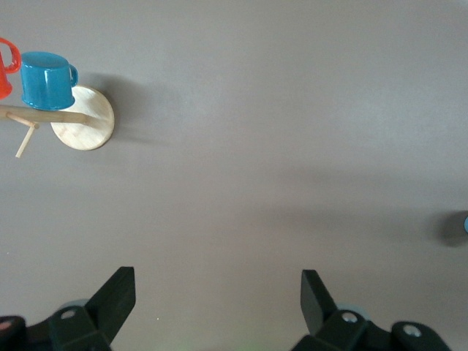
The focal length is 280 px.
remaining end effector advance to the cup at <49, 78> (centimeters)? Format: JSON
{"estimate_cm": 28.4}

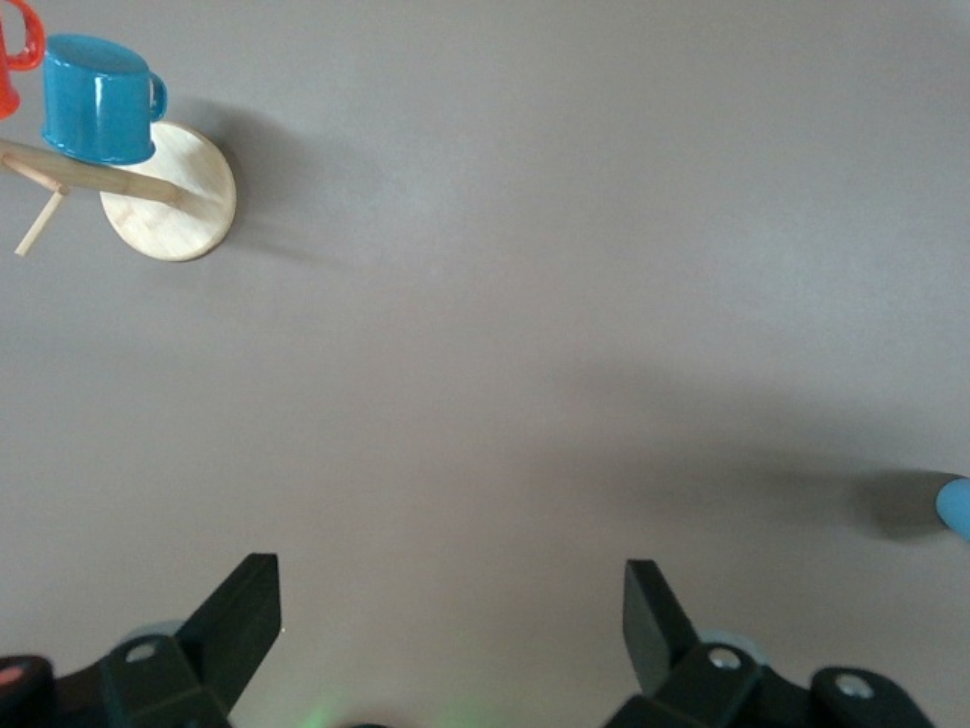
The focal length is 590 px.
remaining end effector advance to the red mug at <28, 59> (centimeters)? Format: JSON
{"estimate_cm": 21.6}

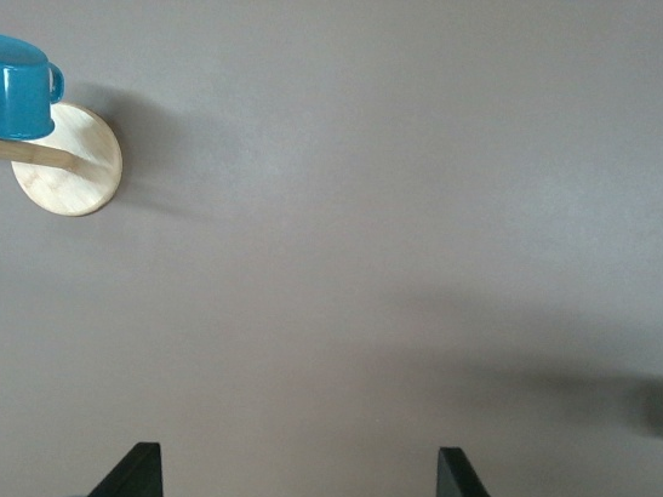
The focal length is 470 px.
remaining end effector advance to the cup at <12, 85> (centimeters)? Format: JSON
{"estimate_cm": 26.7}

